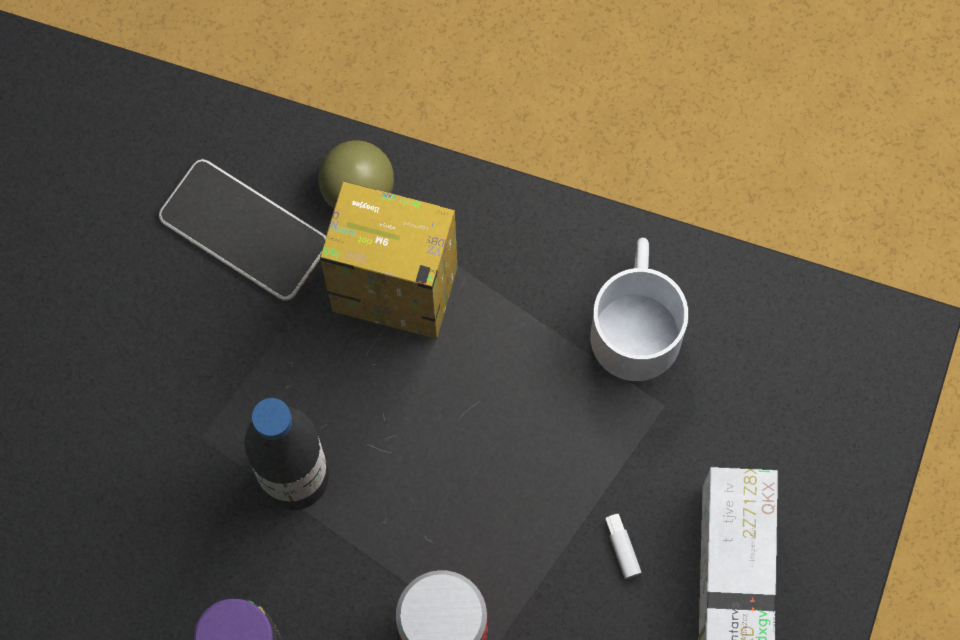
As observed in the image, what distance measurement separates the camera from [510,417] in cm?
217.5

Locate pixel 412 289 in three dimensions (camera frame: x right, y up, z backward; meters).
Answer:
(-0.056, 0.025, -2.055)

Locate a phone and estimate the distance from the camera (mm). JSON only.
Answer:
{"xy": [243, 229], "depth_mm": 2213}

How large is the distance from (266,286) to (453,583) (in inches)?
13.49

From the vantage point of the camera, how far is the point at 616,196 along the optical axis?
10.558 feet

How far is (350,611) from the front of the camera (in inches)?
83.93

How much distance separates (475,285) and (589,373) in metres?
0.128

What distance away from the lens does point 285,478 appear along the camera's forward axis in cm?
202.3

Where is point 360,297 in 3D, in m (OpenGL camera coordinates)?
(-0.102, 0.019, -2.126)

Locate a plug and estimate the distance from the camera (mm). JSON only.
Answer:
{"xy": [623, 547], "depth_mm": 2132}

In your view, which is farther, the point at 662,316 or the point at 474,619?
the point at 662,316

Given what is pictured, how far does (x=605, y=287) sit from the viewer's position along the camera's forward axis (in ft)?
6.965

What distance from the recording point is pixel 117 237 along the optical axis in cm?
222.0

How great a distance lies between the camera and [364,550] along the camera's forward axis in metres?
2.145

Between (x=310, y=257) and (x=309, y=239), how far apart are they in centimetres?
1.7

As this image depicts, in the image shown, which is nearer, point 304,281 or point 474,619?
point 474,619

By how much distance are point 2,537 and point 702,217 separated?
4.296 feet

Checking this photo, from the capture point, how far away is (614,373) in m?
2.177

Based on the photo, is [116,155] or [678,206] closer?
[116,155]
